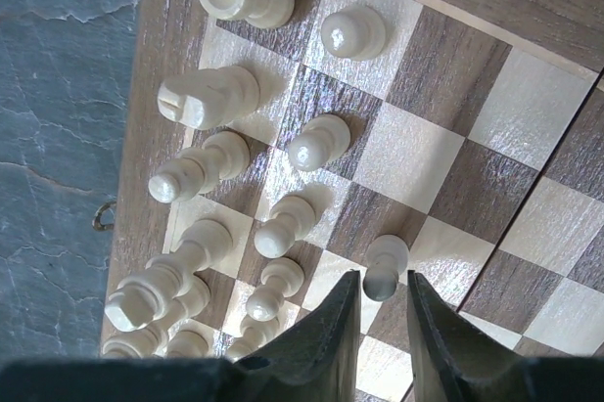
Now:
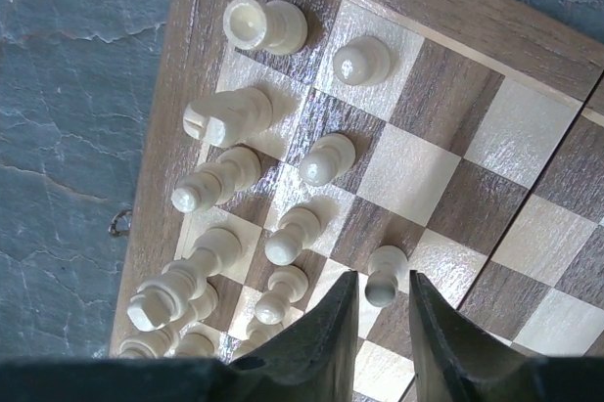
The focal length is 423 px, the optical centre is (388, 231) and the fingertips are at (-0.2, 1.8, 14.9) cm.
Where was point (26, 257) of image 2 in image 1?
[12, 254]
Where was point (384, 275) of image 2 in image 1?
[383, 267]
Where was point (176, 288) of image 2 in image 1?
[159, 284]
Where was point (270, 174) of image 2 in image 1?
[260, 160]
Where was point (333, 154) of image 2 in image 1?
[325, 136]
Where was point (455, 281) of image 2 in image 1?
[460, 271]
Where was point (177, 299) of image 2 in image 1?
[160, 297]
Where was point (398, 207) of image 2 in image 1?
[398, 193]
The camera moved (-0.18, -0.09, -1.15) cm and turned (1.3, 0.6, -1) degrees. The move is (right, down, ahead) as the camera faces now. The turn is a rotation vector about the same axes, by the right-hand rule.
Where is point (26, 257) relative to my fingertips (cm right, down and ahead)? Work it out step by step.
Match in image 1: (12, 254)
Lens distortion: small
Corrected for the turn = (12, 254) rotated by (-1.3, -0.6, 1) degrees = (3, 257)
Disparity in x = 3 - 26 = -23 px
Pixels from centre = 3 - 388 = -385 px
Depth = (focal length · move right - pixels from centre · move ahead) / disparity = (423 · (-0.18) - (-385) · (-1.15)) / (-23) = (-76.14 - 442.75) / (-23) = -518.89 / (-23) = 22.6 cm
Right of the camera ≈ -19.6 cm
Down from the camera ≈ 1.4 cm
Offset = (right, down, depth) - fingertips = (-19.6, 1.4, 22.6) - (-0.2, 1.8, 14.9) = (-19.4, -0.4, 7.7) cm
Between the fingers? no
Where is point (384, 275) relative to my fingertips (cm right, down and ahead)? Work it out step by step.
Match in image 1: (383, 267)
Lens distortion: small
Corrected for the turn = (383, 267) rotated by (-1.3, -0.6, 1) degrees = (378, 277)
Disparity in x = 378 - 384 = -6 px, too small to triangulate
Depth by eye ≈ 15.1 cm
Right of the camera = (x - centre x) · depth / focal length = (384 - 388) · 15.1 / 423 = -0.1 cm
Down from the camera = (y - centre y) · depth / focal length = (275 - 231) · 15.1 / 423 = 1.6 cm
Offset = (right, down, depth) - fingertips = (-0.1, 1.6, 15.1) - (-0.2, 1.8, 14.9) = (0.1, -0.2, 0.2) cm
Between the fingers? yes
